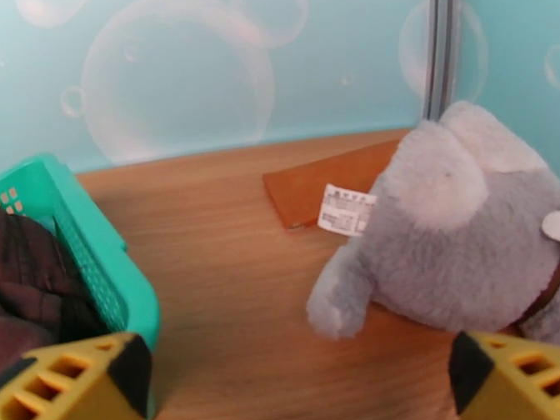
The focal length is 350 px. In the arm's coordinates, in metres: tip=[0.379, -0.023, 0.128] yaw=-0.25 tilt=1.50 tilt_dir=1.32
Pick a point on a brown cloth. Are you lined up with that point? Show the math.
Brown cloth: pixel (25, 299)
Where the gripper would land if lowered straight down: below the image
Offset right in the image ≈ -0.161 m
Offset up in the image ≈ 0.035 m
Image right, in the arm's axes = (cos(yaw), sin(yaw)) = (cos(-0.25), sin(-0.25)) = (0.969, -0.247)
Image up, in the arm's axes = (-sin(yaw), cos(yaw)) = (0.247, 0.969)
Move = offset right · image right + offset up · image up = -0.161 · (0.969, -0.247) + 0.035 · (0.247, 0.969) = (-0.147, 0.074) m
Target = tip + move = (0.379, -0.023) + (-0.147, 0.074) = (0.232, 0.051) m
Length of the move = √((-0.147)² + 0.074²) = 0.165 m
Lined up (within 0.02 m)? 0.165 ≥ 0.02, so no
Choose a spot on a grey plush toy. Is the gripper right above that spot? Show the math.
Grey plush toy: pixel (474, 224)
Where the gripper would land if lowered straight down: below the image
Offset right in the image ≈ 0.088 m
Offset up in the image ≈ 0.078 m
Image right, in the arm's axes = (cos(yaw), sin(yaw)) = (cos(-0.25), sin(-0.25)) = (0.969, -0.247)
Image up, in the arm's axes = (-sin(yaw), cos(yaw)) = (0.247, 0.969)
Move = offset right · image right + offset up · image up = 0.088 · (0.969, -0.247) + 0.078 · (0.247, 0.969) = (0.105, 0.054) m
Target = tip + move = (0.379, -0.023) + (0.105, 0.054) = (0.484, 0.031) m
Length of the move = √(0.105² + 0.054²) = 0.118 m
Lined up (within 0.02 m)? 0.118 ≥ 0.02, so no
